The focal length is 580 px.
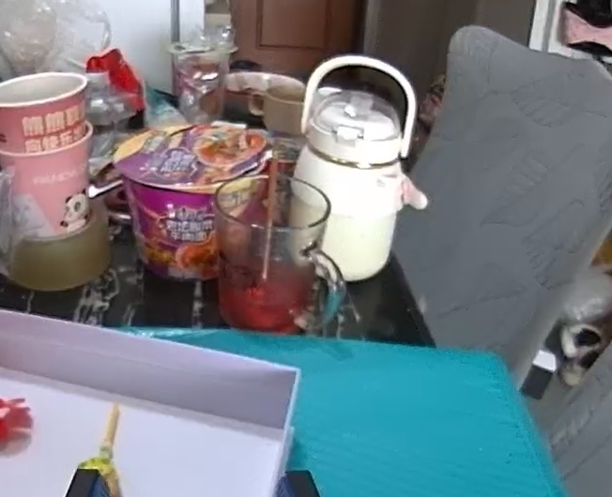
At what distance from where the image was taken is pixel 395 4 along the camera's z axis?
130.07 inches

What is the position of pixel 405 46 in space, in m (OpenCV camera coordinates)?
(0.621, -1.196, 3.257)

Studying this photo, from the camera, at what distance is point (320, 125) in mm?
483

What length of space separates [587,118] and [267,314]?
1.595 feet

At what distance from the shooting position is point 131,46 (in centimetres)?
92.5

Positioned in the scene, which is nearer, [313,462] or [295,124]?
[313,462]

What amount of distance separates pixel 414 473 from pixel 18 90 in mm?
438

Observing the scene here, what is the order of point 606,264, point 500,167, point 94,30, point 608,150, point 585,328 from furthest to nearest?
1. point 606,264
2. point 585,328
3. point 500,167
4. point 94,30
5. point 608,150

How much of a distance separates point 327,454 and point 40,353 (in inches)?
8.15

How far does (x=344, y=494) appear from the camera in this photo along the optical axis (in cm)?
33.2

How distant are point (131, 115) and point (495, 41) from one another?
553 millimetres

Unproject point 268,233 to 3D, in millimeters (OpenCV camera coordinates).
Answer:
(-25, -11, 398)

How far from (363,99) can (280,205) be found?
0.406 feet

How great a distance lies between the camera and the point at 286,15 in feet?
12.091

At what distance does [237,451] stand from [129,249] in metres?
0.272

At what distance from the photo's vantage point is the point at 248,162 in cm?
48.2

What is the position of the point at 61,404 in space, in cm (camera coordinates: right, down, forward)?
(-16.5, 10.5, 35.7)

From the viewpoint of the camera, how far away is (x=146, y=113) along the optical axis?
2.506 feet

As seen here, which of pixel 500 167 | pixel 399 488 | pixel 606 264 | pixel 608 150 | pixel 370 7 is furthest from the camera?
pixel 370 7

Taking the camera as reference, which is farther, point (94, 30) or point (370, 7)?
point (370, 7)

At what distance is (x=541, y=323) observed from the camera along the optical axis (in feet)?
2.118

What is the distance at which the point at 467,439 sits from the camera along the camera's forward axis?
372 millimetres

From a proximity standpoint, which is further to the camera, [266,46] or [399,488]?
[266,46]
